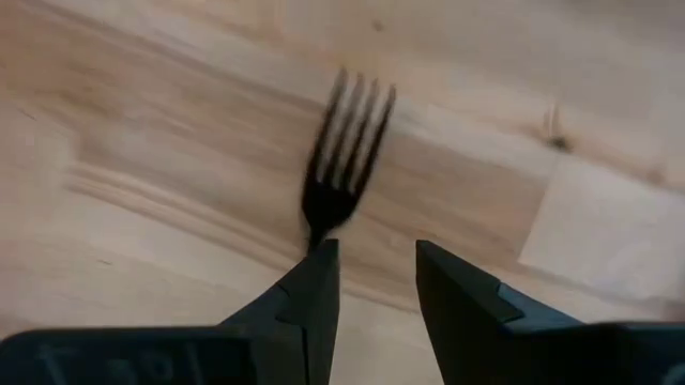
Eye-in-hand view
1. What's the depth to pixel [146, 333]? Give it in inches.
around 1.4 in
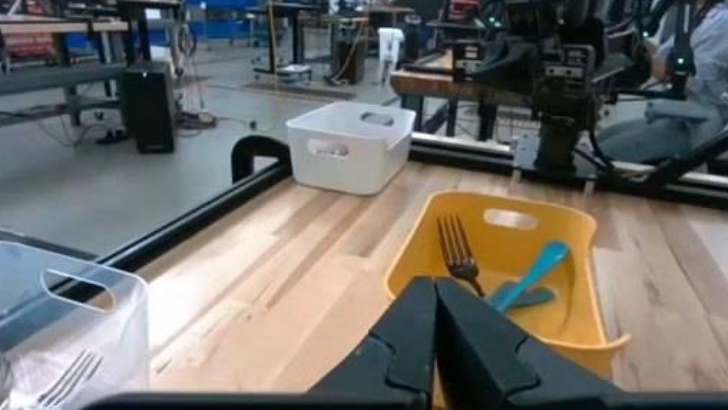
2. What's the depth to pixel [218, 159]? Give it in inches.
around 135.7 in
